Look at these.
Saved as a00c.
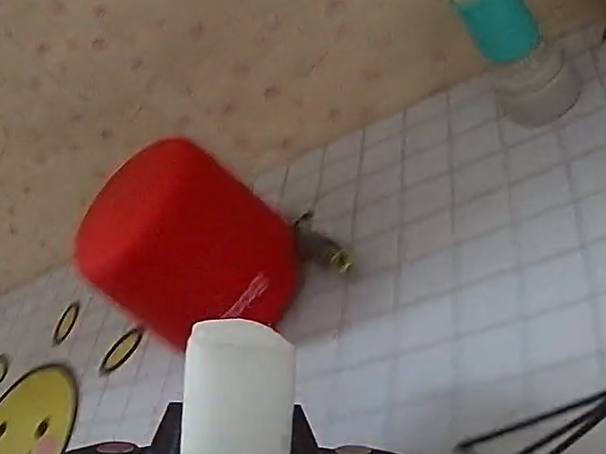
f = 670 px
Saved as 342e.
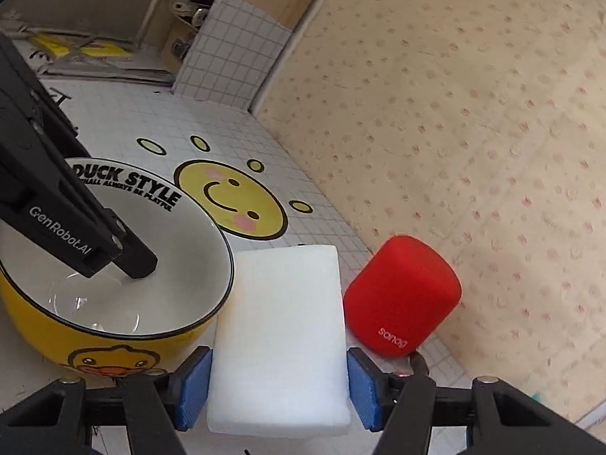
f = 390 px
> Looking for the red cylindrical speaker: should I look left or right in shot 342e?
Right
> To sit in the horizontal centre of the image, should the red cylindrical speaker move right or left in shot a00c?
Right
